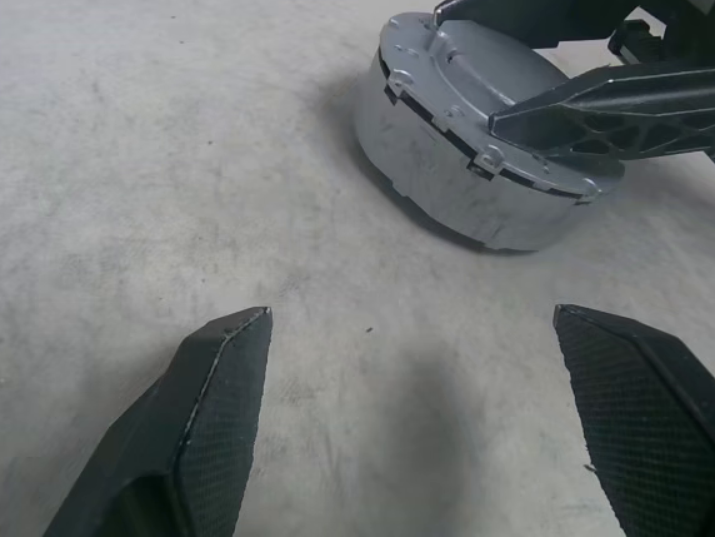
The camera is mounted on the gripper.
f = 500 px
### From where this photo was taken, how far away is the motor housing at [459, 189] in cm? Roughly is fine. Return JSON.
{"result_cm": 11}

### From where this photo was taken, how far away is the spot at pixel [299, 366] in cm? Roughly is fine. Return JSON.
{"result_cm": 9}

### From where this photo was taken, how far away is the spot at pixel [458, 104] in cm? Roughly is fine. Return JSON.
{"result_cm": 11}

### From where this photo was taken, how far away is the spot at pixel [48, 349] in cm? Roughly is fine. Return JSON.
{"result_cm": 8}

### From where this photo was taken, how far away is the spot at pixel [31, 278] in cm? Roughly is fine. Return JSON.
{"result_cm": 9}

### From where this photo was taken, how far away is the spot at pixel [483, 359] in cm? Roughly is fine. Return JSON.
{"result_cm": 11}

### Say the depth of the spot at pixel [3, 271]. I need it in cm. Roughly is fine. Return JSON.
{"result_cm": 8}

